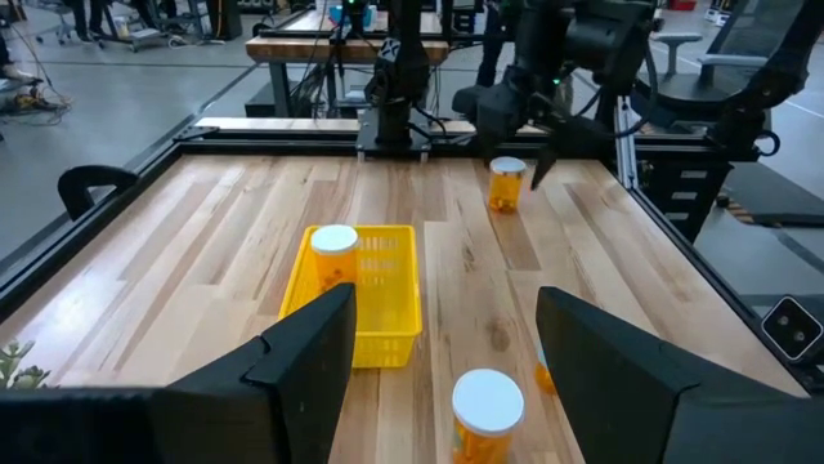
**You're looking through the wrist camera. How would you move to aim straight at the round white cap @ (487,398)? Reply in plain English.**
Before approaching the round white cap @ (487,398), the arm must first move 3.6 cm to the right and 13.3 cm down.

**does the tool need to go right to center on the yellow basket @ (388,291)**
no

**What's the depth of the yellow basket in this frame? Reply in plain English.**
Looking through the camera, the yellow basket is about 44.0 cm away.

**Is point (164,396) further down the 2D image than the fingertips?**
Yes.

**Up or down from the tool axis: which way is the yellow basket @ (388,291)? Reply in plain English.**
For pointing at the yellow basket @ (388,291), the required vertical shift in the gripper frame is down.

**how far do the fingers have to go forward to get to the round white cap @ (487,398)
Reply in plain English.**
Projected onto the approach axis, the distance from the fingertips to the round white cap @ (487,398) comes to 11.8 cm.

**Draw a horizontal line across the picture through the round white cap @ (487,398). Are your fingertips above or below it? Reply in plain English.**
In the picture, the fingertips are above the round white cap @ (487,398).

